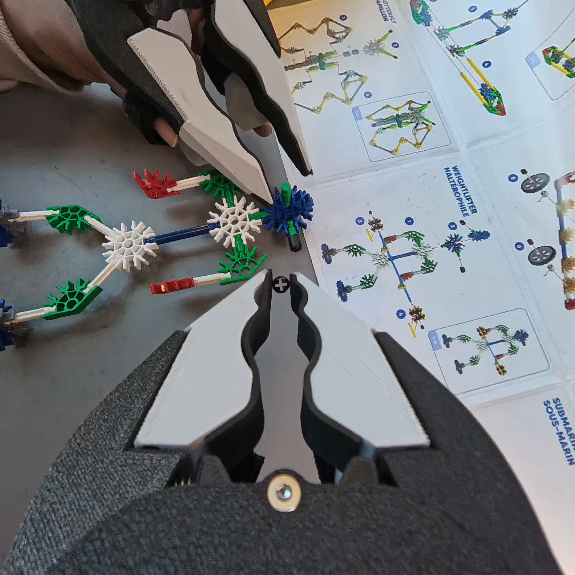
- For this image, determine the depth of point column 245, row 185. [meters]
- 0.182m
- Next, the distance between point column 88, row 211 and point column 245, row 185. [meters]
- 0.127m
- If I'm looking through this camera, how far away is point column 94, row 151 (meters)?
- 0.246m
